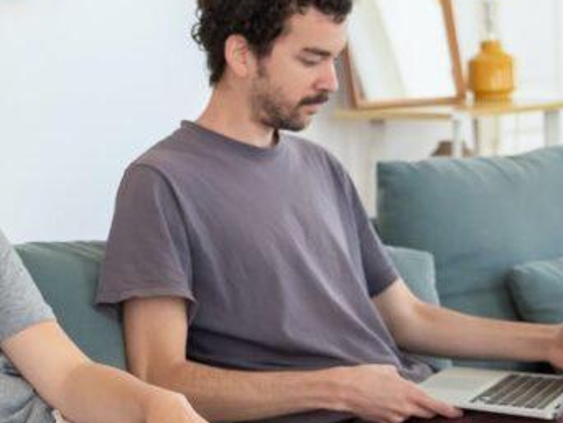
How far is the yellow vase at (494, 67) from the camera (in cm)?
544.9
